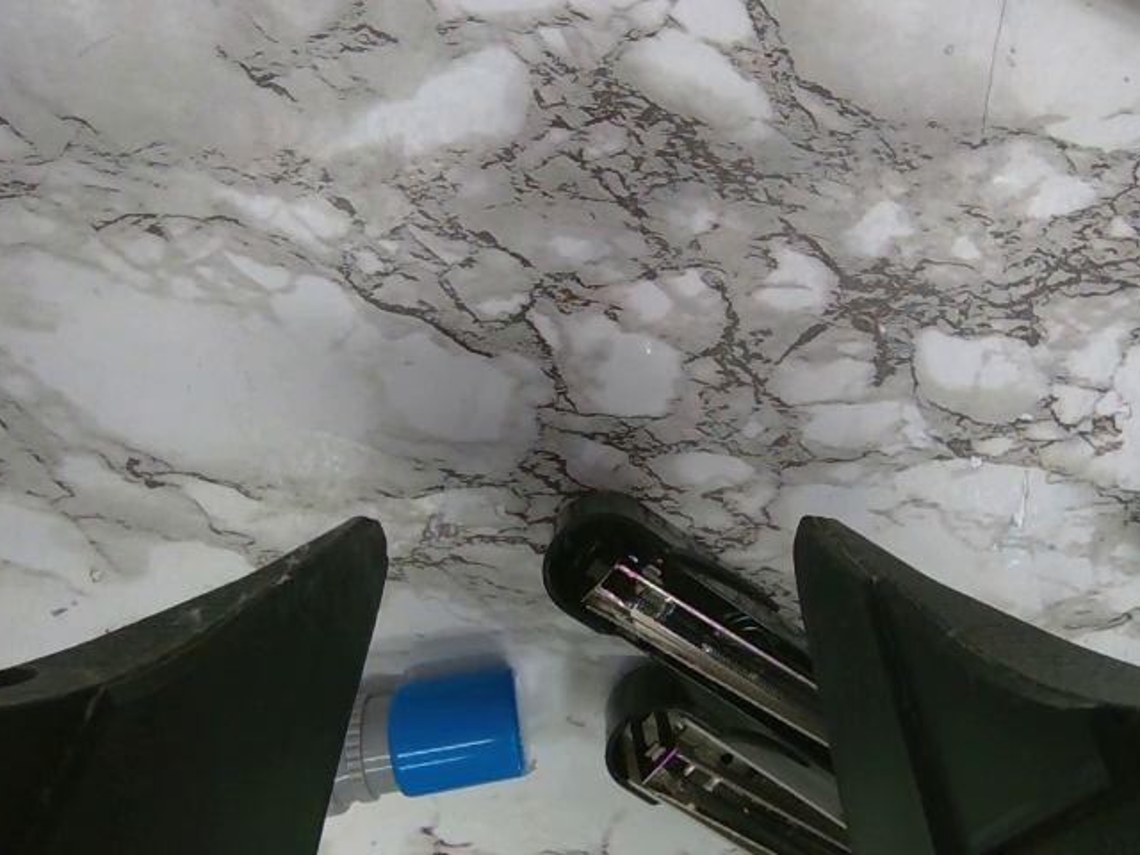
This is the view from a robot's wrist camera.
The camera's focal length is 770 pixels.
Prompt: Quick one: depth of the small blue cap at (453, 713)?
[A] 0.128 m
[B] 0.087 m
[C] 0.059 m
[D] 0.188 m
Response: [D] 0.188 m

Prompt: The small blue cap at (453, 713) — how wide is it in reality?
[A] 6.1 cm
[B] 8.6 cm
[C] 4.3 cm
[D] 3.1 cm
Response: [D] 3.1 cm

